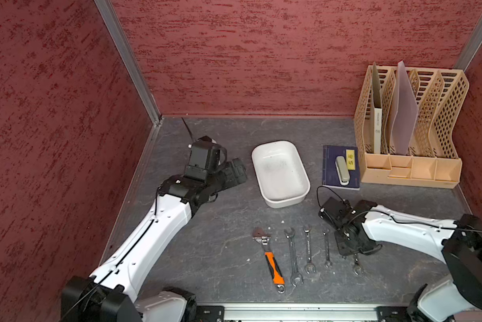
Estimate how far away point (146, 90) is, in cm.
112.8
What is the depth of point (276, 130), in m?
1.193
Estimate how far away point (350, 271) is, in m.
0.841
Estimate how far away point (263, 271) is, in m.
0.838
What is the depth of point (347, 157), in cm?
109.2
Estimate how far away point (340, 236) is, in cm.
80.4
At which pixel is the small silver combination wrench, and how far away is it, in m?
(328, 261), 0.860 m
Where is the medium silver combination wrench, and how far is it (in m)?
(310, 268), 0.842 m
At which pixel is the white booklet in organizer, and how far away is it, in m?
(378, 112), 0.858 m
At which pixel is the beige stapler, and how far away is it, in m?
(340, 164), 1.035 m
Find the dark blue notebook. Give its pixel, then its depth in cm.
(330, 177), 103.5 cm
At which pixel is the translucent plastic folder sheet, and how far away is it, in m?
(404, 122), 0.975 m
